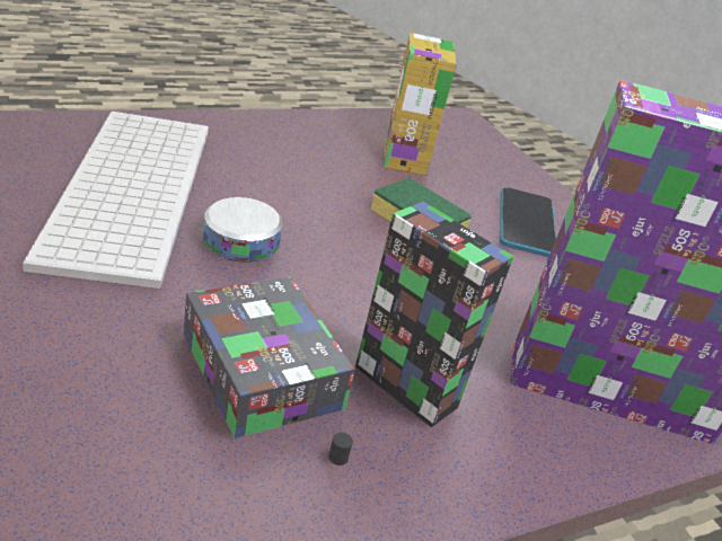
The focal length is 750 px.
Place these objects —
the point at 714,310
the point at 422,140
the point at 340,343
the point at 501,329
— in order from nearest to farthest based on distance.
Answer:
the point at 714,310 → the point at 340,343 → the point at 501,329 → the point at 422,140

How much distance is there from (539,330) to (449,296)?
135mm

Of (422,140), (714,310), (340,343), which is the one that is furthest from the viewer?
(422,140)

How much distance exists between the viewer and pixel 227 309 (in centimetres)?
66.6

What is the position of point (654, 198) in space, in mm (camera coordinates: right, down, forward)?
(234, -57, 600)

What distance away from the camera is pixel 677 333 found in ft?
2.17

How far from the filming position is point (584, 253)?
25.14 inches

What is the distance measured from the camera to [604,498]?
635mm

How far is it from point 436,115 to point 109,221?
1.482 feet

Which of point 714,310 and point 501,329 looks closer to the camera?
point 714,310

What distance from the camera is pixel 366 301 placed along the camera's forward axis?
2.616 ft

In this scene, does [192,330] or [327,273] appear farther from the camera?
[327,273]

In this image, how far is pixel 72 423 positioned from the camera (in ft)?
1.95

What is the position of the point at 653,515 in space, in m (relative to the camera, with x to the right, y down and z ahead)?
(0.698, 0.585, 1.796)

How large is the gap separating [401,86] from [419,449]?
21.58 inches

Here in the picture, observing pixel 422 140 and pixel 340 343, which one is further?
pixel 422 140

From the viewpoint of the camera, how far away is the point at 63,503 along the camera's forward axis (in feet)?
1.76

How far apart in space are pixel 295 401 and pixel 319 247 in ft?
0.91

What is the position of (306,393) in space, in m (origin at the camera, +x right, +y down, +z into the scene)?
(-0.045, 0.102, 0.622)

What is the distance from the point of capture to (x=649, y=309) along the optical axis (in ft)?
2.14

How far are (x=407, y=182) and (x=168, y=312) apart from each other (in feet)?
1.26

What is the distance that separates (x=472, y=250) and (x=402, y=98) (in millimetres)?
465

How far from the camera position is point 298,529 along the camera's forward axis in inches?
21.84
